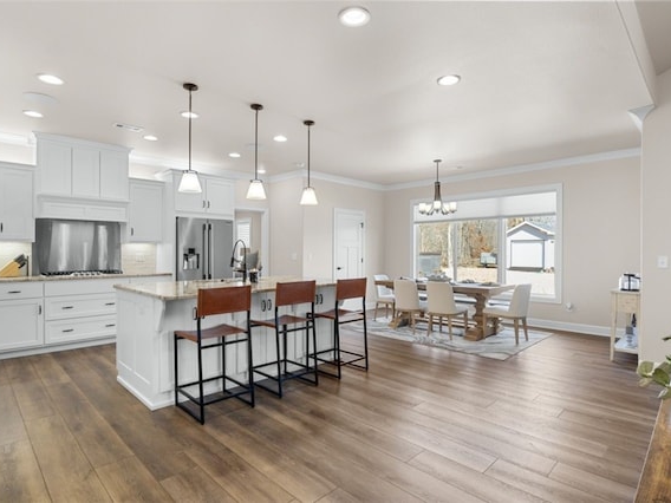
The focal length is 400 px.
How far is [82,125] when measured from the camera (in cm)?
448

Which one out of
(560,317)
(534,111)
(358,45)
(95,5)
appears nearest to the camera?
(95,5)

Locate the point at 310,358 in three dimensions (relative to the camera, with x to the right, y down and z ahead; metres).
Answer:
(-0.27, 1.13, 4.20)

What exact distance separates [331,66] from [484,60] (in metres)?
1.15

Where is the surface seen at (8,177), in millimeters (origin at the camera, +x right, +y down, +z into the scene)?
(-3907, -883, 4631)

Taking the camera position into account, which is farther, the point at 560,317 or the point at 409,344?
the point at 560,317

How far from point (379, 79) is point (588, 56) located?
1521mm

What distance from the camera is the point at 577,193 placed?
627 centimetres

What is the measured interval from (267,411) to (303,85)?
2732 millimetres

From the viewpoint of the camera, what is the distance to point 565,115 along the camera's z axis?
4260 mm

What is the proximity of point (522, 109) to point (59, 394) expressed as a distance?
200 inches

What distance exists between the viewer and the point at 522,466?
236cm

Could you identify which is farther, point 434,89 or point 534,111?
point 534,111

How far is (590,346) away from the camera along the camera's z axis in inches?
208

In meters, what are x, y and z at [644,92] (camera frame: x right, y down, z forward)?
(2.74, -1.41, 3.61)

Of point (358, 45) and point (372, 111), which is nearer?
point (358, 45)

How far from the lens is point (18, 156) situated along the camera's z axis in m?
4.99

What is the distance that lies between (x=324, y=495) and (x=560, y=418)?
6.58 feet

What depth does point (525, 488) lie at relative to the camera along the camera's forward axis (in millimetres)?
2148

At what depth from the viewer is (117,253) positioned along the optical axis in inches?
223

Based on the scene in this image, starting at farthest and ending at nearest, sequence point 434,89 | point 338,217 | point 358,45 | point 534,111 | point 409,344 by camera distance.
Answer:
point 338,217 → point 409,344 → point 534,111 → point 434,89 → point 358,45

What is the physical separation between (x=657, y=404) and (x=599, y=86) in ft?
8.82

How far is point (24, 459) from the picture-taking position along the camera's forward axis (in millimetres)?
2335
